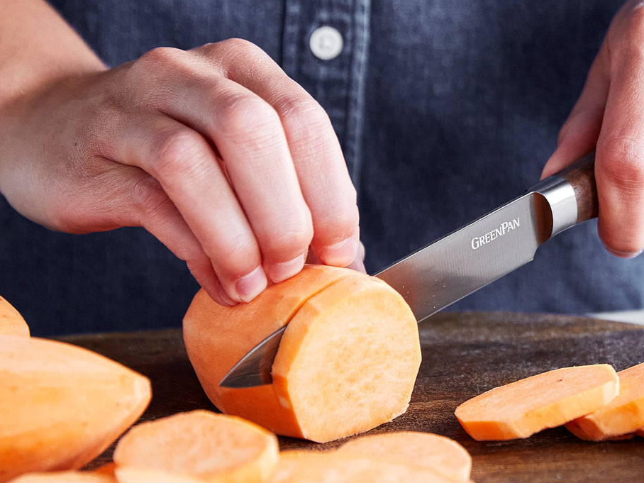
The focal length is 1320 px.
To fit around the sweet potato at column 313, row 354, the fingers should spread 54 mm.
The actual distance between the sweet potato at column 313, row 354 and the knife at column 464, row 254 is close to 75 mm.
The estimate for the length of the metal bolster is 19 mm.
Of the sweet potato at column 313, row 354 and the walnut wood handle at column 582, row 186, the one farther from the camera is the walnut wood handle.
